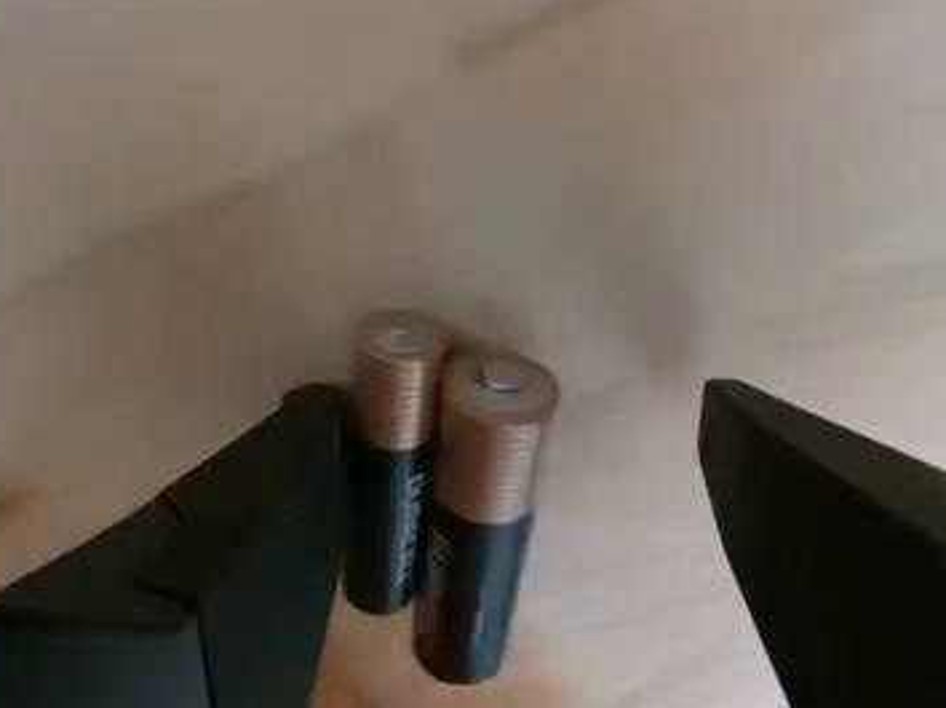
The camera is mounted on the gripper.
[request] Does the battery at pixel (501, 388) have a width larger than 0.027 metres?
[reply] no
